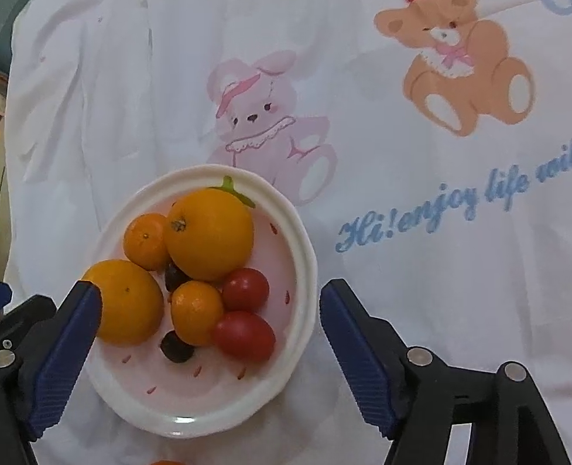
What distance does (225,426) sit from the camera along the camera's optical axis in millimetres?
188

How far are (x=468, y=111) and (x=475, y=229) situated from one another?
77 mm

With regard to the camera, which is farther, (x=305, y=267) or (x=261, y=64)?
(x=261, y=64)

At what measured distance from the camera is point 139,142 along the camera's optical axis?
0.31 meters

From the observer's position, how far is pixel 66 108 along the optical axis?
14.34 inches

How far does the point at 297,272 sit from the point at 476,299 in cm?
10.8

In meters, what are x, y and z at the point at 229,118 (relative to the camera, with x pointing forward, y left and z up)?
(0.284, 0.045, 0.093)

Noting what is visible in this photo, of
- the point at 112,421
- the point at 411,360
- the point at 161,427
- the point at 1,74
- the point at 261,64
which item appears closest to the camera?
the point at 411,360

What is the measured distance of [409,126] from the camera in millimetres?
215

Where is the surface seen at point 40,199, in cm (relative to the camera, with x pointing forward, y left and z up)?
(32.2, 26.1, 3.0)

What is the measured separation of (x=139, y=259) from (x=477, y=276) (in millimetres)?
226

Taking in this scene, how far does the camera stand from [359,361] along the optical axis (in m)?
0.09

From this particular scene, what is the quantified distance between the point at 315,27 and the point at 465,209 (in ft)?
0.64

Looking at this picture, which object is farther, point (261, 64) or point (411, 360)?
point (261, 64)

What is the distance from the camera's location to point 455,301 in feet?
0.58

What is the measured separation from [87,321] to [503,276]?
20.1 centimetres

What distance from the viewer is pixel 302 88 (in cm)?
26.1

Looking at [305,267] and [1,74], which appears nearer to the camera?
[305,267]

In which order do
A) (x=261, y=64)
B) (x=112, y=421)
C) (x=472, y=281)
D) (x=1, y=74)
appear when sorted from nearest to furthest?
(x=472, y=281), (x=112, y=421), (x=261, y=64), (x=1, y=74)

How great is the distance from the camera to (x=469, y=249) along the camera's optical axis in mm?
183

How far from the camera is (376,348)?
88 mm

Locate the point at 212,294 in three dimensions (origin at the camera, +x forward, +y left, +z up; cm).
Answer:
(21.9, 4.5, -3.9)

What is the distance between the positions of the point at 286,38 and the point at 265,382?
10.47 inches
